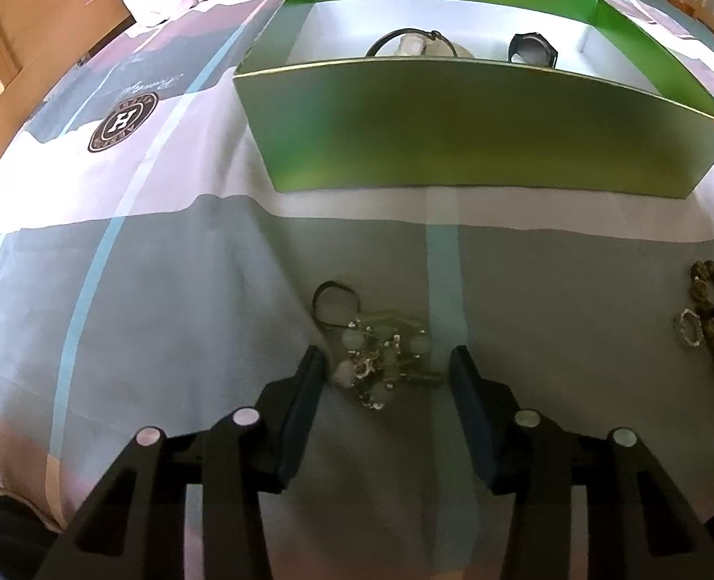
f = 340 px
Q: From this vantage point, how far off is the spot at pixel (645, 194)? (in cm) A rough figure will do. Reply in plain English.
A: The distance between the lens and the spot at pixel (645, 194) is 15 centimeters.
Q: Depth estimate for the spot at pixel (474, 266), please. (in cm) A rough figure will do. Reply in plain English.
A: Along the camera's viewing axis, the spot at pixel (474, 266) is 14 centimeters out.
Q: How far away from the viewer does the spot at pixel (181, 285) sit? (in cm) A rough figure will do. Reply in plain English.
A: The distance from the camera to the spot at pixel (181, 285) comes out to 15 centimeters.
Q: Checking: how far is the spot at pixel (479, 513) from the spot at pixel (331, 551)? (in cm) A rough figure will do. Reply in plain English.
A: The segment joining the spot at pixel (479, 513) and the spot at pixel (331, 551) has a length of 6 centimeters.
